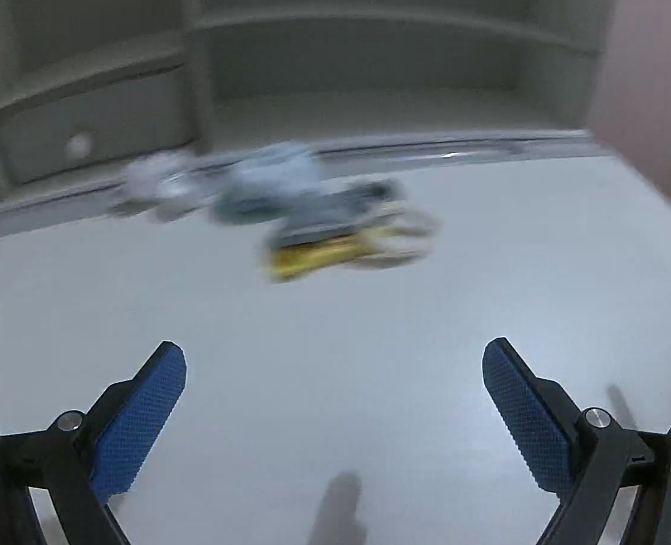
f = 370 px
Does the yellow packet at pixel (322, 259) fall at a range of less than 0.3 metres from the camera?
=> Yes.
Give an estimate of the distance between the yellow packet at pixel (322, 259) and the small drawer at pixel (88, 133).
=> 0.249 metres.
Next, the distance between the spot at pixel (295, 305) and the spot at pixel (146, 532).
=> 0.156 metres.
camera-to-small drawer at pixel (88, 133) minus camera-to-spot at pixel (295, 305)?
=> 0.045 metres.
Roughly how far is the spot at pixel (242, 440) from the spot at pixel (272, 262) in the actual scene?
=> 0.121 metres.
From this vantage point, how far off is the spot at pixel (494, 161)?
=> 0.343 metres.
